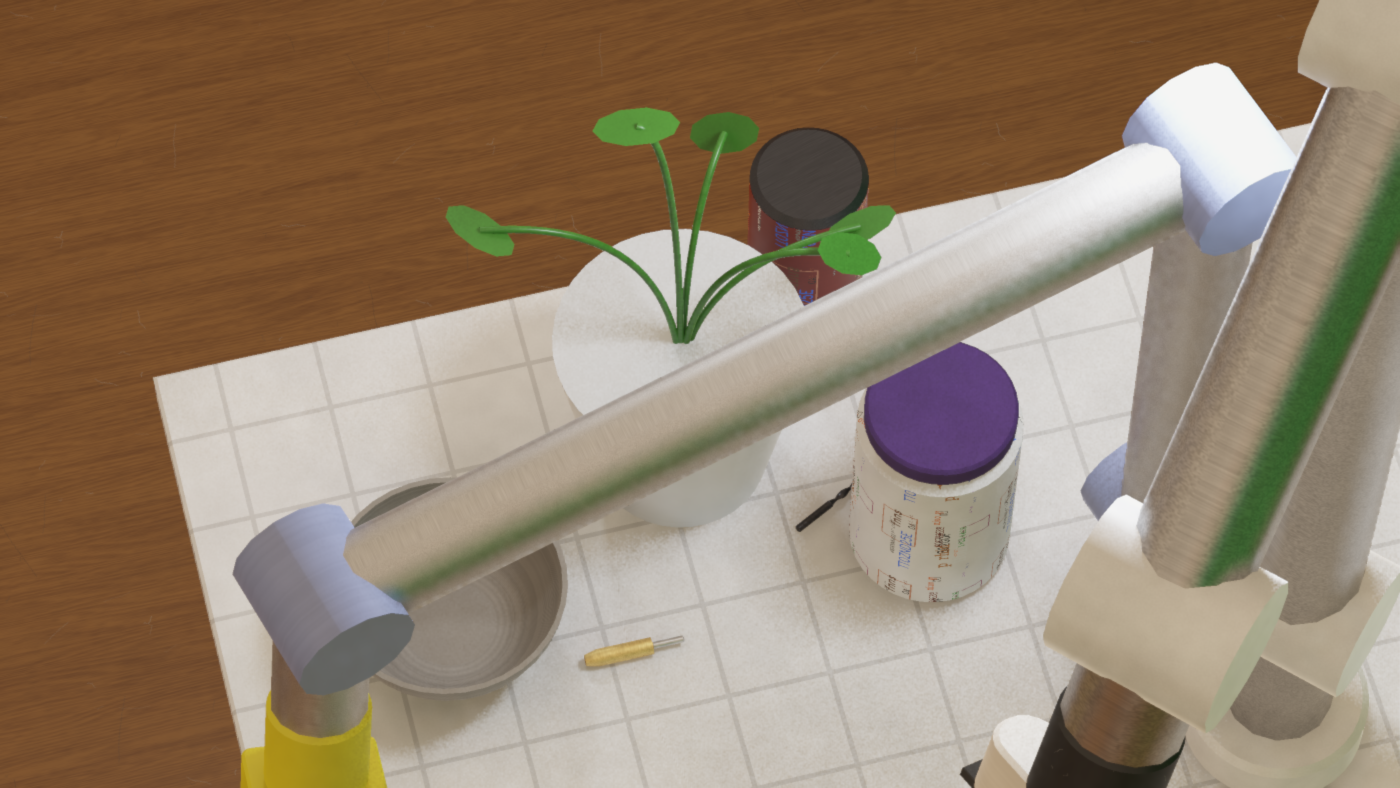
[request] Please tell me the depth of the spot at (878, 201) as seen from the camera. (in centimeters) Number only.
[reply] 400
[request] Using depth, how far is the jar at pixel (936, 475) from the spot at (614, 235)? (in centimeters) Number only.
[reply] 127
[request] I want the depth gap: how far behind the plug at pixel (627, 651) is the spot at (614, 235)? (in centimeters) Number only.
[reply] 114
[request] From the camera's point of view, which is nearer: the spot at (630, 435) or the spot at (620, 302)?
[reply] spot at (630, 435)
